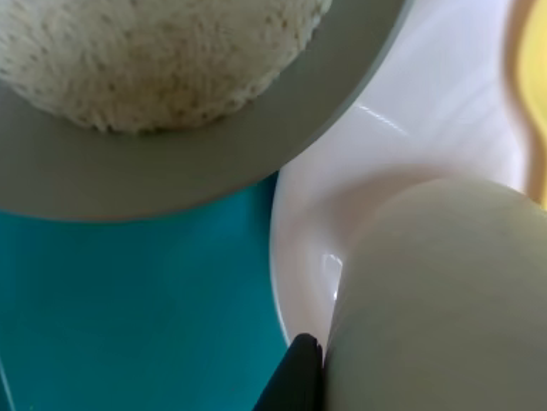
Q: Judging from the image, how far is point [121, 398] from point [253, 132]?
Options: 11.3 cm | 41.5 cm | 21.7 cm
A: 11.3 cm
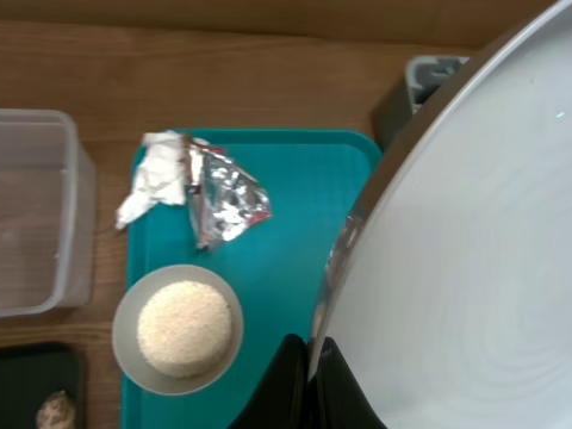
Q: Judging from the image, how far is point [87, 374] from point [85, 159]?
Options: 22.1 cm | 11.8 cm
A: 22.1 cm
